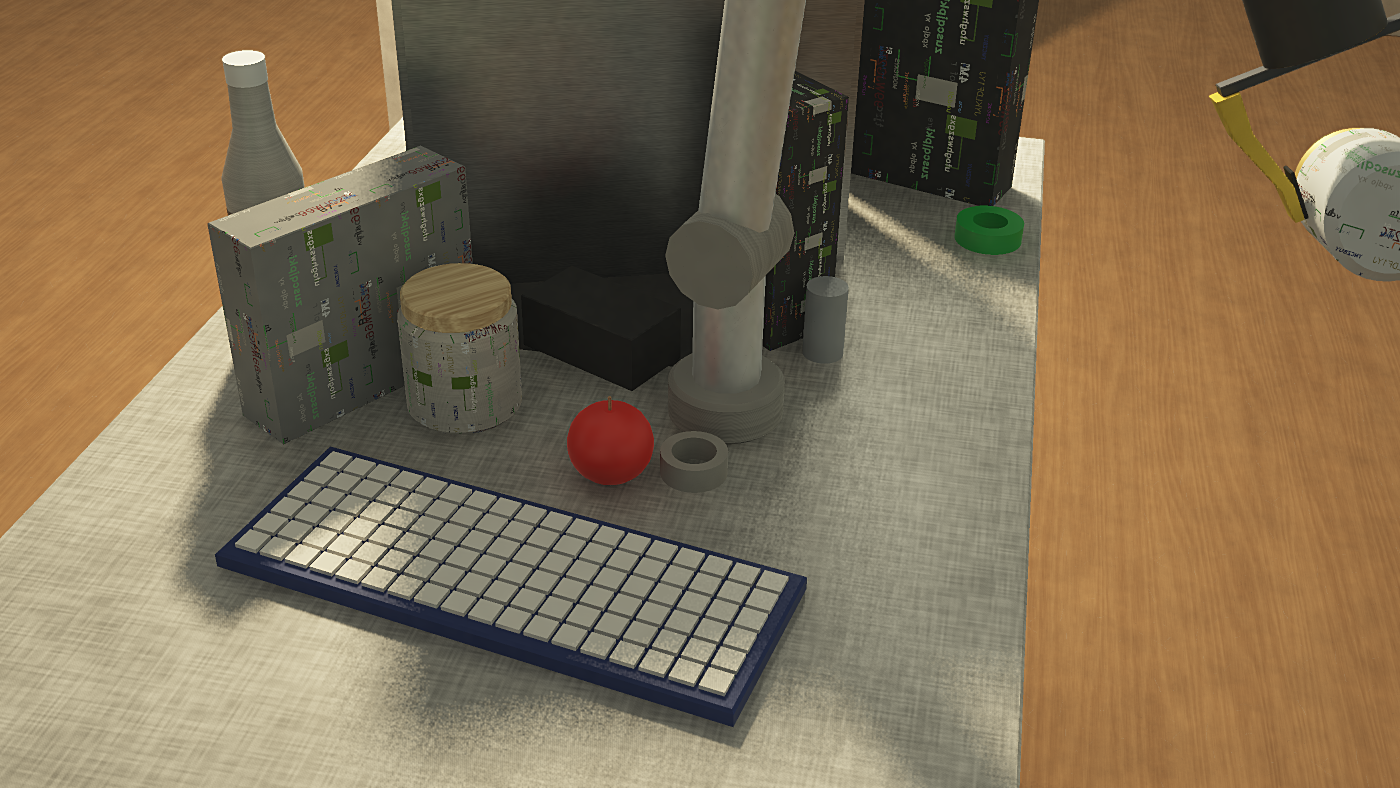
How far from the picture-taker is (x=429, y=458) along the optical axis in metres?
1.067

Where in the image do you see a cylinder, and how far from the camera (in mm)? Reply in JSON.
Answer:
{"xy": [825, 319], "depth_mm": 1160}

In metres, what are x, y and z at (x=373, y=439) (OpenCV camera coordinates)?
(-0.238, 0.033, 1.085)

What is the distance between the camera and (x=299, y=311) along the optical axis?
1040 millimetres

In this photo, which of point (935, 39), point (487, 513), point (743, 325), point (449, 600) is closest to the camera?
point (449, 600)

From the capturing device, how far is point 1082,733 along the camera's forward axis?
1.784 metres

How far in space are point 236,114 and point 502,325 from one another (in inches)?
10.11

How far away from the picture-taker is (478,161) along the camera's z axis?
3.983 feet

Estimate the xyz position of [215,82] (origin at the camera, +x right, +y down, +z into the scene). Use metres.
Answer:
(-1.120, -0.720, 3.435)

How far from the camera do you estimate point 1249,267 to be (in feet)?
9.091

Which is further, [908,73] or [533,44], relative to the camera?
[908,73]

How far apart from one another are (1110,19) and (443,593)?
11.179ft

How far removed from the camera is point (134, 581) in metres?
0.951

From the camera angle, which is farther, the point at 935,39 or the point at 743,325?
the point at 935,39

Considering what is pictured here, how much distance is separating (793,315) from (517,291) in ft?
0.803

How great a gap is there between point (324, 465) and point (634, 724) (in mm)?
316

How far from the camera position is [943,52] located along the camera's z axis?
136.5 centimetres

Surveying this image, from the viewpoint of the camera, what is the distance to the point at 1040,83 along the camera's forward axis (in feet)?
11.536
